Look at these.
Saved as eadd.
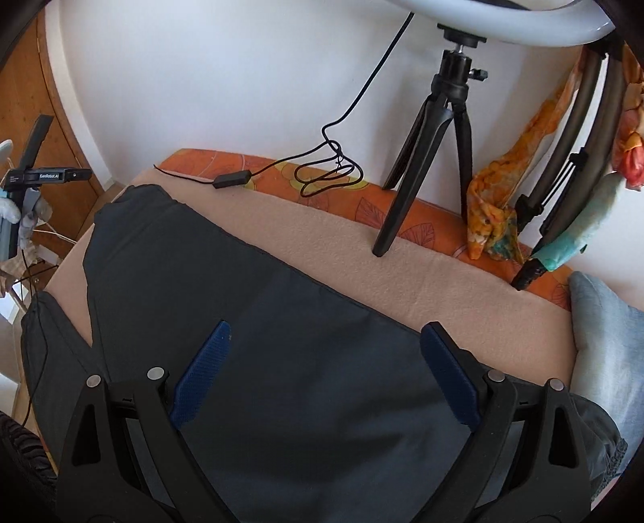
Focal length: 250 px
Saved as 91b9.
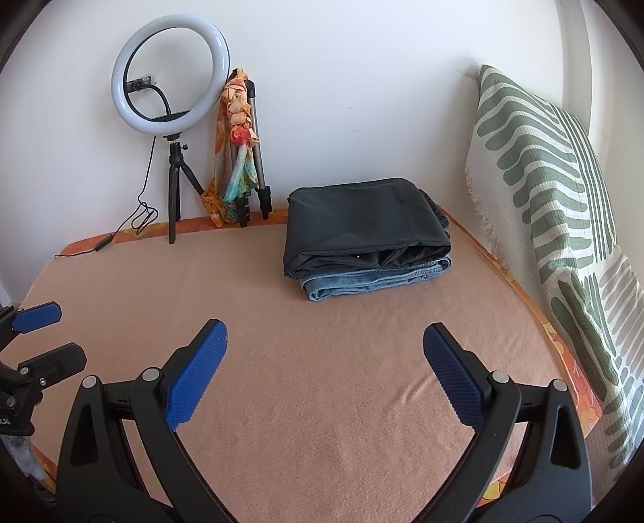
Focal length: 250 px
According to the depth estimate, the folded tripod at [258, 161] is 45.5 centimetres from the camera.
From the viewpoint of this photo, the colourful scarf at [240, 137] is 37.0 centimetres away.
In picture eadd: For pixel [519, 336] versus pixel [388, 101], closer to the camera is pixel [519, 336].
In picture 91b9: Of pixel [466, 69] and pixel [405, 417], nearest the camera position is pixel [405, 417].
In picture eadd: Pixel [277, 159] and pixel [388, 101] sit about 21.4 centimetres from each other.
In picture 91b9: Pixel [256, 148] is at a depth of 44.2 centimetres.
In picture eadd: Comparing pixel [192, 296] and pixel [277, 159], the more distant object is pixel [277, 159].
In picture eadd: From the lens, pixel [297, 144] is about 33.7 centimetres away.
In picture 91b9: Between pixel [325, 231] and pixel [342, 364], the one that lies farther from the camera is pixel [325, 231].
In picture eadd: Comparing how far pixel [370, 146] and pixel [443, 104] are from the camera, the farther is pixel [370, 146].
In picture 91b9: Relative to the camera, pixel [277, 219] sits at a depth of 53.0 centimetres.
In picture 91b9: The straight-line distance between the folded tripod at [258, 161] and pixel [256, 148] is 2.7 centimetres.
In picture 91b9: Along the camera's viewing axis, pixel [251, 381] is 23.7 centimetres out.
